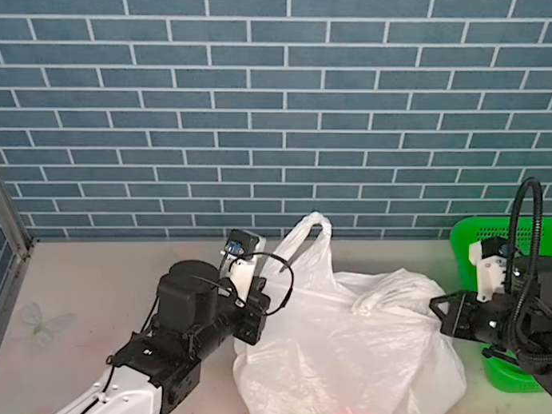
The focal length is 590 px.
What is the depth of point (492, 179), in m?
1.162
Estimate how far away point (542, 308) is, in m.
0.691
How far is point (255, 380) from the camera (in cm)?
88.2
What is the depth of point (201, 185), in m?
1.173
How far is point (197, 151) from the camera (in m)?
1.111
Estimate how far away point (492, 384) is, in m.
1.011
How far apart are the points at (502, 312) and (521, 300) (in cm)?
7.1
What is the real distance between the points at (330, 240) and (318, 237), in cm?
1.9
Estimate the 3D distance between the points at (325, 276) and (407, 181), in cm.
41.9
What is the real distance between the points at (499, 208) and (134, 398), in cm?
92.9
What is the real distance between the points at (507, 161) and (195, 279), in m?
0.754
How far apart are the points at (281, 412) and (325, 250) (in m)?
0.254
